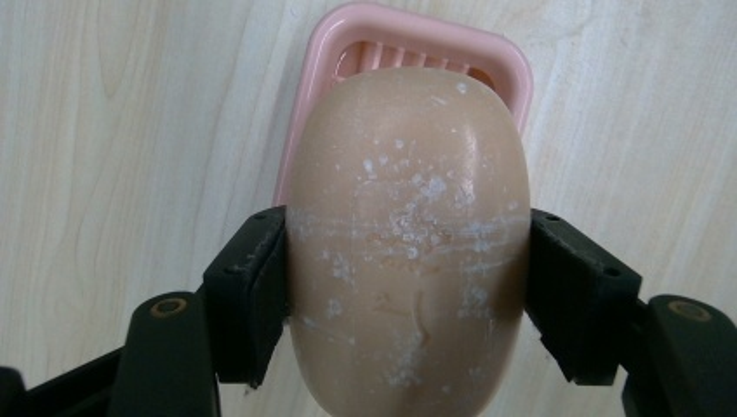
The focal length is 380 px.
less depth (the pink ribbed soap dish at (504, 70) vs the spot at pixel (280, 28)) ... the pink ribbed soap dish at (504, 70)
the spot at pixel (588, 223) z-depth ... 17 centimeters
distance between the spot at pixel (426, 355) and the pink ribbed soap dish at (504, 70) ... 10 centimeters
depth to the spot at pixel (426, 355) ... 8 centimeters
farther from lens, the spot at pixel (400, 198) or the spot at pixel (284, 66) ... the spot at pixel (284, 66)
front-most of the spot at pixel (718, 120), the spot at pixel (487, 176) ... the spot at pixel (487, 176)
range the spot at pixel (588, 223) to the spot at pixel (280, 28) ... 16 centimeters
